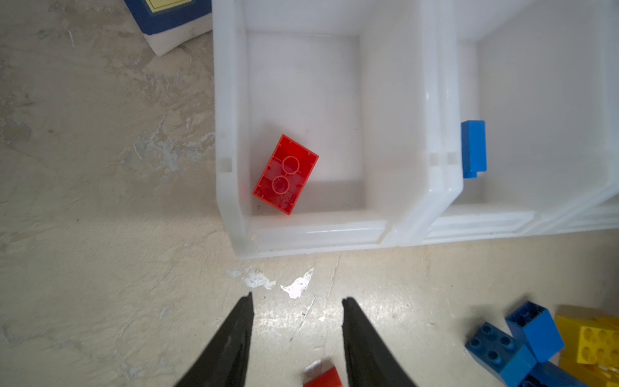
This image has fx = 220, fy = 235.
In the camera's view, would moving the gripper a little to the left bring it sideways nearer to the blue lego located at (497, 351)? Answer: no
Suppose a tracker confused the two and placed the red studded plastic brick located at (291, 164) at the blue lego located at (497, 351)'s location. In the image, is its error toward the left or right? Answer: right
